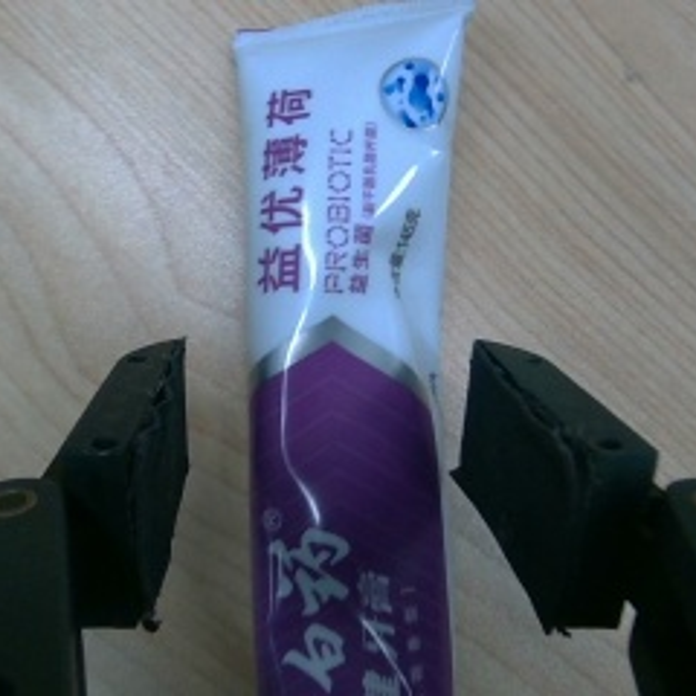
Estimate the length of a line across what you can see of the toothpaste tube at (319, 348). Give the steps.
Physical span ≈ 3.3 cm
Endpoints: (250, 348), (436, 348)
Span in the image = 436 − 250 = 186 px
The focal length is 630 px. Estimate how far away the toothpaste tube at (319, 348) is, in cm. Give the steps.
Depth = focal length × physical span / span in the image = 630 × 3.3 / 186 = 11.2 cm
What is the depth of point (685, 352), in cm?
12.7
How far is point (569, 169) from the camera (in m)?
0.130
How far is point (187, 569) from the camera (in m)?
0.120
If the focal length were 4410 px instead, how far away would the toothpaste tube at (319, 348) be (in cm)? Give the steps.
Depth = focal length × physical span / span in the image = 4410 × 3.3 / 186 = 78.2 cm
